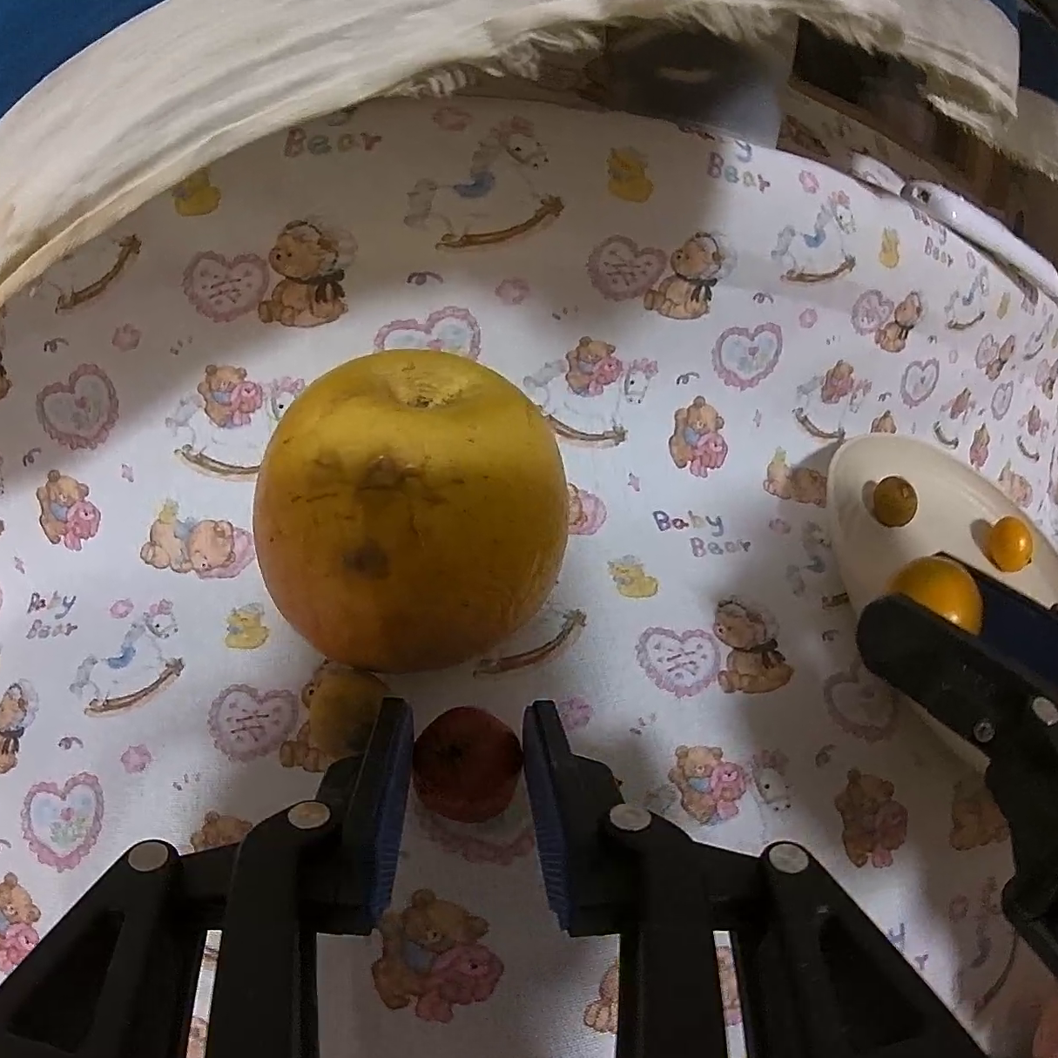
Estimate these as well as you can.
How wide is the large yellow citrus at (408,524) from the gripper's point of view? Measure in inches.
3.0 inches or so.
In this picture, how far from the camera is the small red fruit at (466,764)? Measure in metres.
Maybe 0.116 metres.
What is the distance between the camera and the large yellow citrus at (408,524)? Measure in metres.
Maybe 0.109 metres.
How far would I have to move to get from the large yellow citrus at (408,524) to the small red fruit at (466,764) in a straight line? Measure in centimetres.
It comes to 5.5 centimetres.
